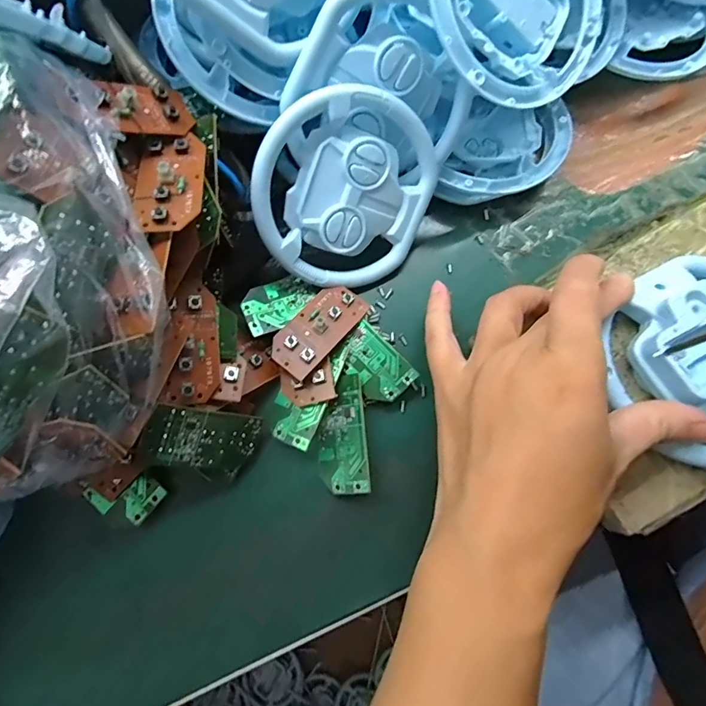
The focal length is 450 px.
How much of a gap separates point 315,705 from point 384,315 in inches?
33.36

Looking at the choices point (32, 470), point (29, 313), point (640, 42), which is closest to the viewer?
point (29, 313)

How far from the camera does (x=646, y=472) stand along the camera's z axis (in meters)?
0.232

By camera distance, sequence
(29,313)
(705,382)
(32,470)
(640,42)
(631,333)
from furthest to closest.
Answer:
(640,42) > (631,333) > (705,382) > (32,470) > (29,313)

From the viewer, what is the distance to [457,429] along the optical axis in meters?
0.207

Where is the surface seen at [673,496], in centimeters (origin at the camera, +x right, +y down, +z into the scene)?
(15.0, 6.7, 23.0)

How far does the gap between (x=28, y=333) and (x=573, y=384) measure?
0.198 m

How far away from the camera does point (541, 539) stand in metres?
0.174

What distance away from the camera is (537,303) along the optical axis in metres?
0.231

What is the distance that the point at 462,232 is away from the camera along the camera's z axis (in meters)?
0.286

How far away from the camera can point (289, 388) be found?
0.245 meters

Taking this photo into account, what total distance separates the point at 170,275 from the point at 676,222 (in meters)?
0.279

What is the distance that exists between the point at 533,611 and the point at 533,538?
0.93 inches

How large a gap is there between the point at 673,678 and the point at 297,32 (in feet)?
1.416

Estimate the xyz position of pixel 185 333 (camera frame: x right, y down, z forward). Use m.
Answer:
(-0.079, -0.010, 0.204)

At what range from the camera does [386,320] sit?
267mm

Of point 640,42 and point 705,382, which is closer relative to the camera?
point 705,382

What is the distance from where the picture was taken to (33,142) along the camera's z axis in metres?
0.161

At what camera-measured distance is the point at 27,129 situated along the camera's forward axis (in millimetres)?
159

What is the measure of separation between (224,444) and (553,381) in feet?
0.504

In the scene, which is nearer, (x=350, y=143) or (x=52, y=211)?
(x=52, y=211)

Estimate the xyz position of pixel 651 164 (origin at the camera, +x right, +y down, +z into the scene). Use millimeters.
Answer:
(196, -127, 306)

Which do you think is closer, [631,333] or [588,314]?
[588,314]
